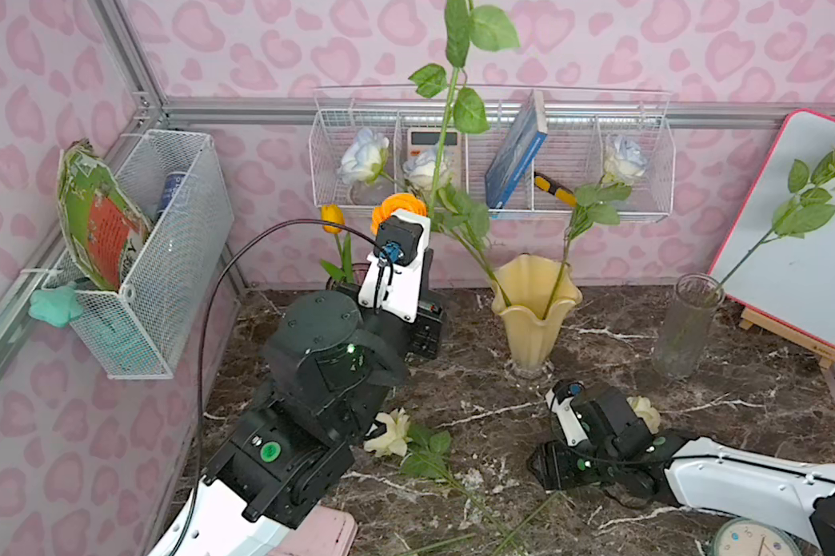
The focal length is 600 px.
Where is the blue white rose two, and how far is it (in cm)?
(625, 160), 83.8 cm
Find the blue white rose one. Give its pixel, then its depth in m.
(364, 160), 0.806 m
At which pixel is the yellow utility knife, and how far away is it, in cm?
(546, 184), 99.9 cm
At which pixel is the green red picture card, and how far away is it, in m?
(104, 228), 0.770 m
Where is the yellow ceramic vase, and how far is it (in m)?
(536, 297), 0.993 m
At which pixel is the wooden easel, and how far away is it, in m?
(791, 338), 1.104 m
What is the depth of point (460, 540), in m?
0.90
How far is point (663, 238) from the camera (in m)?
1.19
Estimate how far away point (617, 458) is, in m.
0.71
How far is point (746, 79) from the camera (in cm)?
95.2
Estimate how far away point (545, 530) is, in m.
0.91
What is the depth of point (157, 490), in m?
0.99
